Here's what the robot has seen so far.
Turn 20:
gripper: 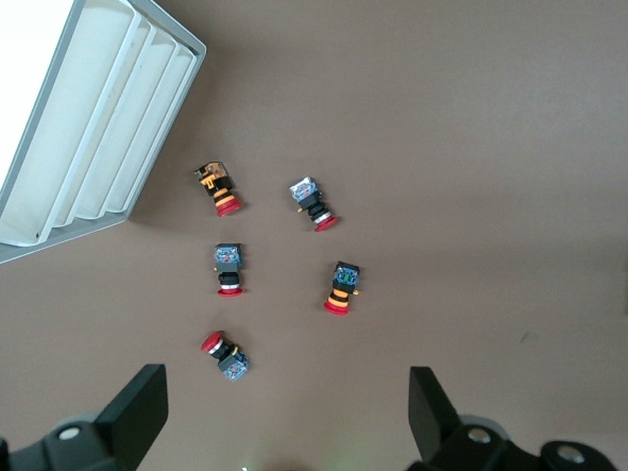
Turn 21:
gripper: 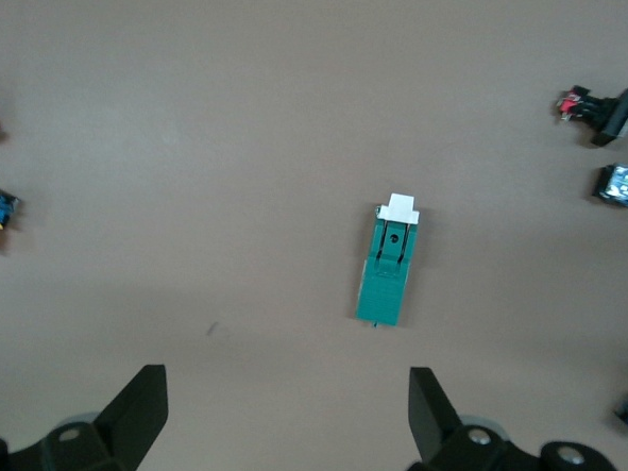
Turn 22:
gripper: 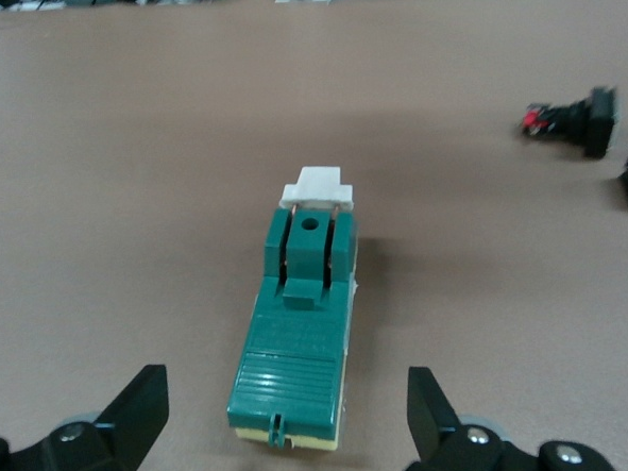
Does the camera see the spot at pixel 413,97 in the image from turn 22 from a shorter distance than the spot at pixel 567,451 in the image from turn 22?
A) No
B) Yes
A
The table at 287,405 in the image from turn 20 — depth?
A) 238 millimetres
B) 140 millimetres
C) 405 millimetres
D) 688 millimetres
D
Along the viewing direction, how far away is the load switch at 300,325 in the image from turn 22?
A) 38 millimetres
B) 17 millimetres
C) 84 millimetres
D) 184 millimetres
D
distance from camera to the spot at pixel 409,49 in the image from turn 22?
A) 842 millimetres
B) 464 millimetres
B
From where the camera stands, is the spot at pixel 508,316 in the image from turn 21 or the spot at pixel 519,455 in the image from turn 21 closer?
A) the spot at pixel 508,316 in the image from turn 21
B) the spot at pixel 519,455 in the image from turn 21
B
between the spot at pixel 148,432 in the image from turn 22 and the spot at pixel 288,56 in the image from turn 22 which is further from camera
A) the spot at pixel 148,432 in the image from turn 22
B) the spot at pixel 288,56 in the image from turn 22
B
